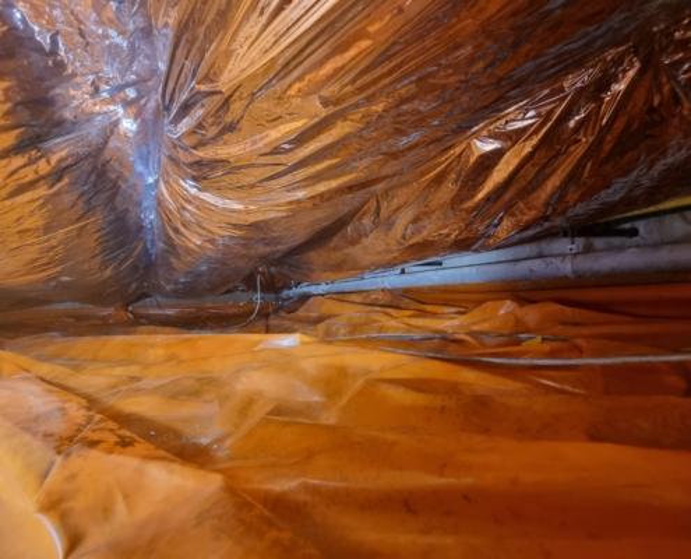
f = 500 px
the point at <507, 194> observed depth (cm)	158.0
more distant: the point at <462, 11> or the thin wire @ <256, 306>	thin wire @ <256, 306>
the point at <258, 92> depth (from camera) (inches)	46.0
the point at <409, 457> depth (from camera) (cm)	98.8
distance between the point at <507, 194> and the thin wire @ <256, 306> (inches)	57.3
